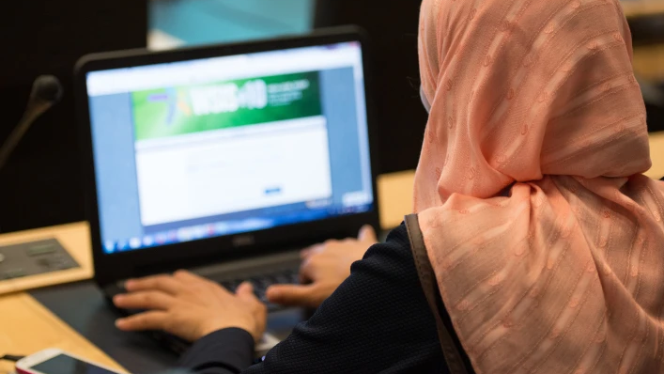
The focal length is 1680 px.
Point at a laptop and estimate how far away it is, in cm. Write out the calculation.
Location: (224, 158)
Endpoints: (86, 189), (368, 124)
Size in pixels = sqrt((368 - 86)^2 + (189 - 124)^2) = 289 px
Actual size: about 37.5 cm
Distance = focal length * actual size / size in pixels = 1680 * 37.5 / 289 = 218.0 cm
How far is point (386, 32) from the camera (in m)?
2.777
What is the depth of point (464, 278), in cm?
167.4
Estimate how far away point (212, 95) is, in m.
2.167
